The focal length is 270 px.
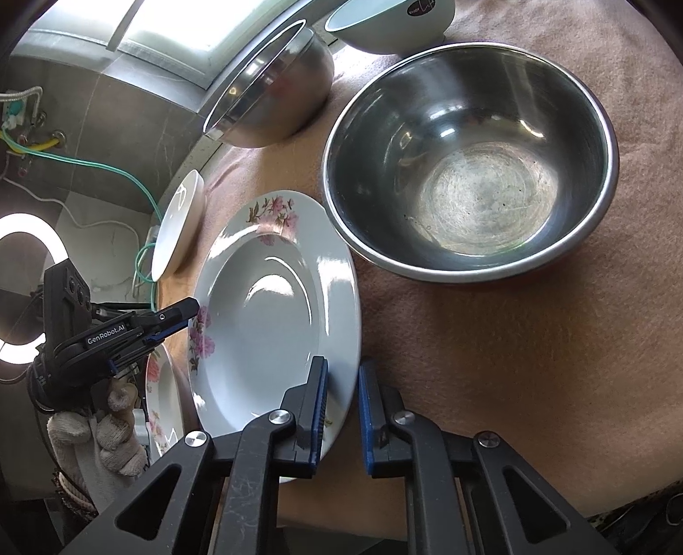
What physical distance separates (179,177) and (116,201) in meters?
0.219

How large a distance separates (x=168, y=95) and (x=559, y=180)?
23.28 inches

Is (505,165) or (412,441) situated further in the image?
(505,165)

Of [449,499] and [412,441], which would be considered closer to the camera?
[449,499]

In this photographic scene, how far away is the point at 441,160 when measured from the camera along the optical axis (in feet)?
0.394

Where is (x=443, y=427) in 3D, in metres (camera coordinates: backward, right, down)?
(-0.104, 0.046, 0.067)

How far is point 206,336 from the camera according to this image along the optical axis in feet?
0.730

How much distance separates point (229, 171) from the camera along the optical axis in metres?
0.316

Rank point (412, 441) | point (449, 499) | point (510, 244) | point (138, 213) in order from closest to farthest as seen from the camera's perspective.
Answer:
1. point (449, 499)
2. point (412, 441)
3. point (510, 244)
4. point (138, 213)

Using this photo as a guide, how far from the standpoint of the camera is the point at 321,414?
82 millimetres

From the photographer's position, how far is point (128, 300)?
0.506m

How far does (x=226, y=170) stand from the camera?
0.323 metres

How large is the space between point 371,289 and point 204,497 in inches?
4.82

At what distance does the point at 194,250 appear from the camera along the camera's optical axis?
32.4 centimetres

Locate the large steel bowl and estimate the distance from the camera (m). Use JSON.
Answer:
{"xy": [473, 172], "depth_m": 0.113}

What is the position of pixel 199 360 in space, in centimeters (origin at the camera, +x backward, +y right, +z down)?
(-21.7, -12.9, 7.4)

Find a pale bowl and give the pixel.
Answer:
(394, 16)

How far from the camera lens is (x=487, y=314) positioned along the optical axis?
10.5 cm
